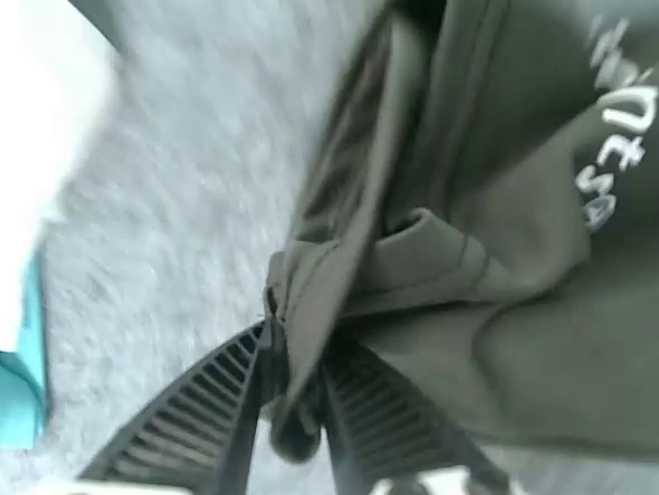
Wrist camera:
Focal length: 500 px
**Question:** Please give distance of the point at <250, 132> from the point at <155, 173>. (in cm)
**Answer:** 3.5 centimetres.

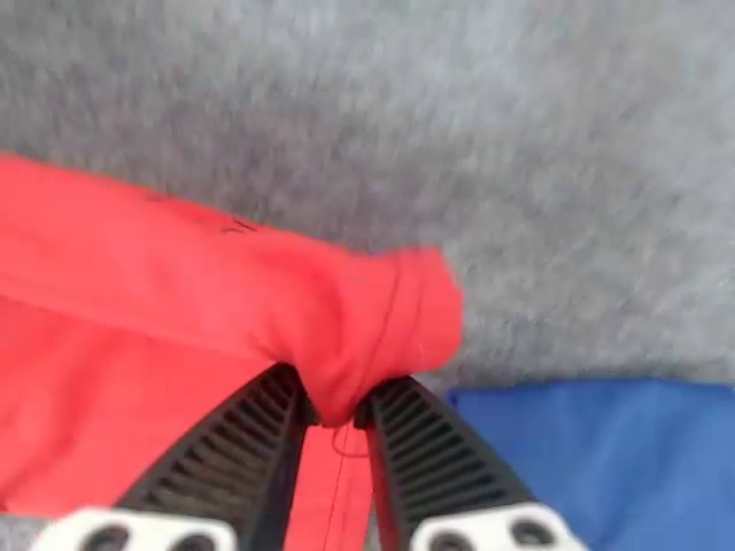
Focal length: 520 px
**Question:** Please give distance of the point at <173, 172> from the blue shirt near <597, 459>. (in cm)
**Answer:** 23.1 centimetres.

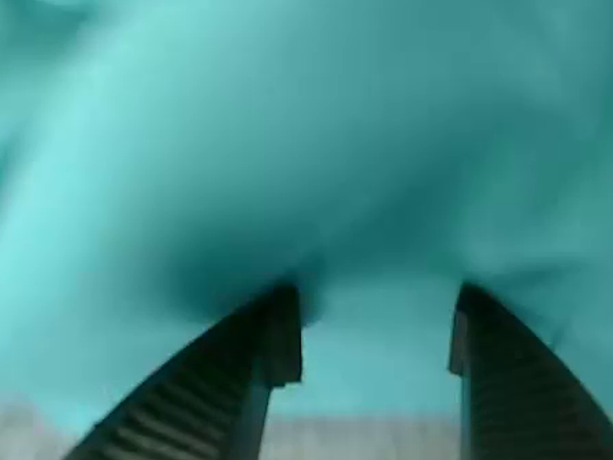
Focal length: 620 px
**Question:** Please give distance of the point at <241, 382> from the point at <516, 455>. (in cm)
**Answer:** 4.5 centimetres.

